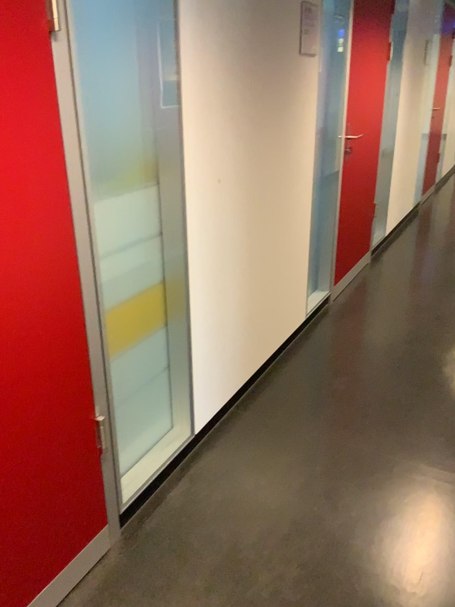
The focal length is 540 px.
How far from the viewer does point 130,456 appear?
193 centimetres

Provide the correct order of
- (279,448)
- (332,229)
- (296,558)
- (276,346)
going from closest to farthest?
(296,558), (279,448), (276,346), (332,229)

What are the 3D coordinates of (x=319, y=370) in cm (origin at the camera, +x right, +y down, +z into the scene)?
(48, 34, 281)

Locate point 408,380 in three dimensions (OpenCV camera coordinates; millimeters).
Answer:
(891, 375, 2679)

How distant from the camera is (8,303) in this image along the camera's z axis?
1.22 meters

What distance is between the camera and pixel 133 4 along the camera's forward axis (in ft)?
5.15

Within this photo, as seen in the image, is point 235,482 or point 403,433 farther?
point 403,433

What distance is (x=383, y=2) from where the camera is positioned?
3.57 m

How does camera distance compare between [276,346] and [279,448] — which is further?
[276,346]

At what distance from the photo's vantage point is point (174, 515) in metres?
1.88

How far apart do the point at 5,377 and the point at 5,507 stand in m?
0.33

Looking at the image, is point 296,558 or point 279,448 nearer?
point 296,558

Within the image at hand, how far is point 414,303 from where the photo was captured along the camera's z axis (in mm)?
3554

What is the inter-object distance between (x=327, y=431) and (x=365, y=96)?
2319mm

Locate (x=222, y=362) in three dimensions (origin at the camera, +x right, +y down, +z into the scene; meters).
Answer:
(-0.02, 0.25, 2.30)

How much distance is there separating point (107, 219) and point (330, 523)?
1.23 m

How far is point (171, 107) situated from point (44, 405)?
0.99 meters

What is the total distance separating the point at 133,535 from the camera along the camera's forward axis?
5.88ft

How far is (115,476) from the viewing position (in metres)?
1.71

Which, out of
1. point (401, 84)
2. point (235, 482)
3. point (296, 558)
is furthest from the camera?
point (401, 84)

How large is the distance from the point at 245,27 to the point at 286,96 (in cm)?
46

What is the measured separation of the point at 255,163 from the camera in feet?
7.28

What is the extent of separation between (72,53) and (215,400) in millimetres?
1486
